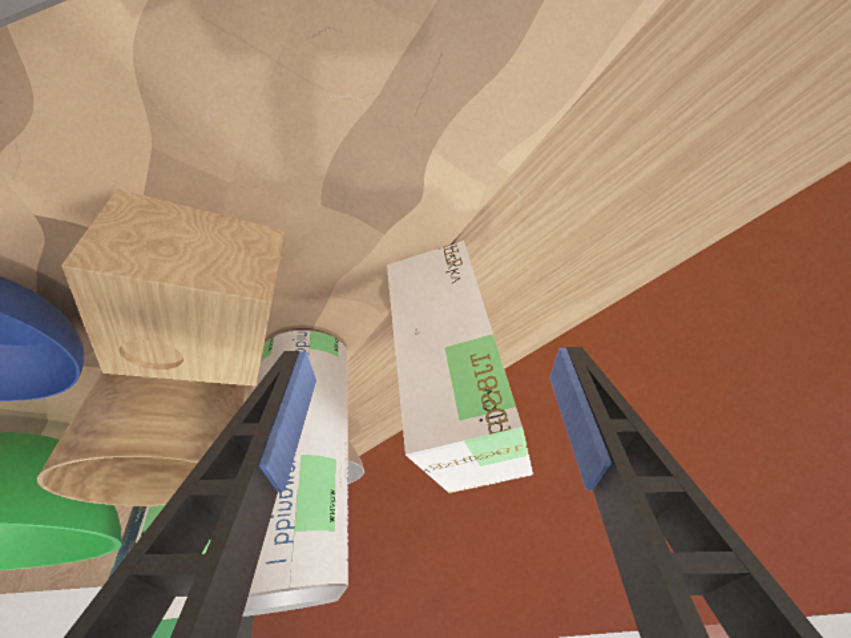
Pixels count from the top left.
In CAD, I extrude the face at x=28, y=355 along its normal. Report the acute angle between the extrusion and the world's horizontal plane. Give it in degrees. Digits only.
48
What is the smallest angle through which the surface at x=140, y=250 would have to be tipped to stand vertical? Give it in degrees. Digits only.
0
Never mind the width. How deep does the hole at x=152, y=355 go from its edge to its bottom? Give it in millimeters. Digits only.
3
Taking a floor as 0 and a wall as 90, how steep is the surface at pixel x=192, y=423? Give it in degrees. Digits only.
86
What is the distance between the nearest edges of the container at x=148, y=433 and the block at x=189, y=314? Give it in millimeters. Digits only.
33
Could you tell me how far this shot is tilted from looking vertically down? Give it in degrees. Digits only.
52
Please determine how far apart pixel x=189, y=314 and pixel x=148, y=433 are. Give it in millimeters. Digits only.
86
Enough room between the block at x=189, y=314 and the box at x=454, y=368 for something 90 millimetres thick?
no
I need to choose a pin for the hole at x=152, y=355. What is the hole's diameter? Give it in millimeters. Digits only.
22
